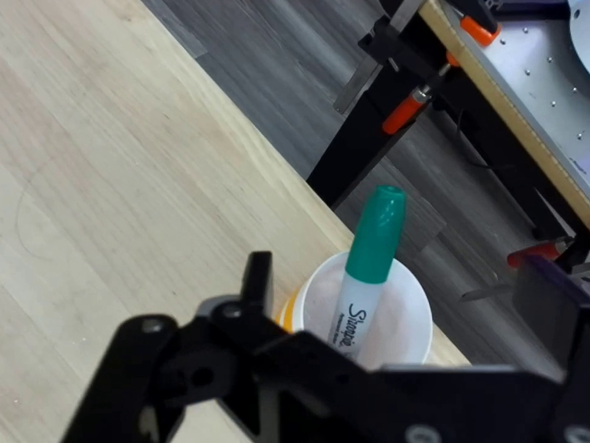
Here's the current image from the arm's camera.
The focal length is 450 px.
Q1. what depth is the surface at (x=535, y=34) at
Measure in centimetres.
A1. The z-distance from the camera to the surface at (x=535, y=34) is 46.0 centimetres.

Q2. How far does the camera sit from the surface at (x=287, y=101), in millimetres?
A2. Relative to the camera, the surface at (x=287, y=101) sits at a depth of 1445 millimetres.

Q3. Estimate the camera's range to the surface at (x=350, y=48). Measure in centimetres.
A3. The depth of the surface at (x=350, y=48) is 160.3 centimetres.

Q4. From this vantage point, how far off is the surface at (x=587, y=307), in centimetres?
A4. The surface at (x=587, y=307) sits 12.2 centimetres from the camera.

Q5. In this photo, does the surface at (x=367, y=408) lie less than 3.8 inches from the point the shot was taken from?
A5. Yes

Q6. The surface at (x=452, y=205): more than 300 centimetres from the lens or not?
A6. No

